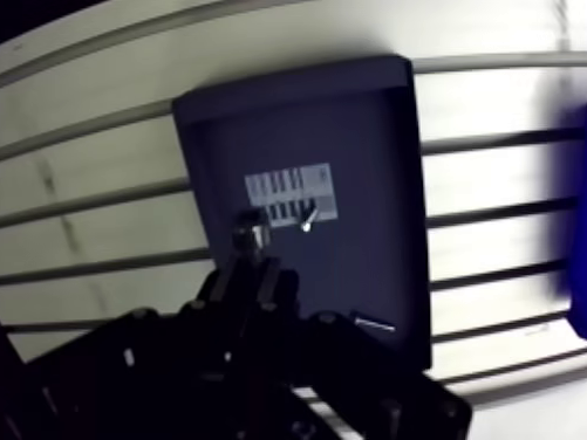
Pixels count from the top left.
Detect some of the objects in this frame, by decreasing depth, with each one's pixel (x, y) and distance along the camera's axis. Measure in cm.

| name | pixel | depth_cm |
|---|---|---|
| metal bolt | [309, 217] | 26.8 |
| dark gray tray | [332, 152] | 25.6 |

